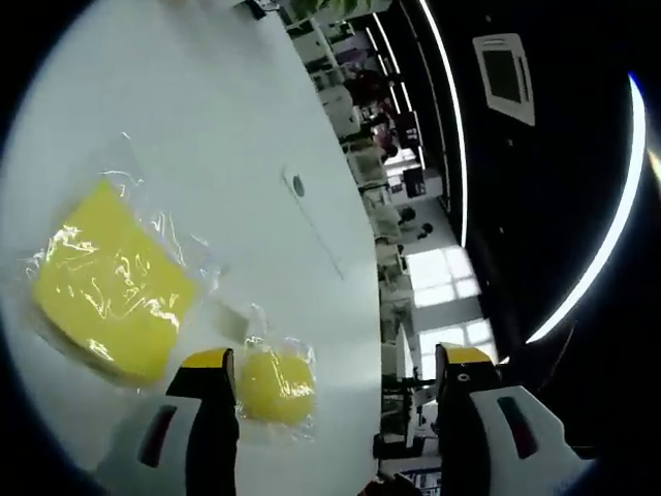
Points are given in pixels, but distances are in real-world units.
How distant is the spot at pixel (402, 340) from the spot at pixel (215, 159)?
227.9 cm

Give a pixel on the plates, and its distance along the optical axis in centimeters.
Not visible

Give a pixel on the white table, and its distance along the optical axis in centimeters.
(207, 124), 18.1 cm

i need the depth for the spot at pixel (333, 98)
218.0 cm

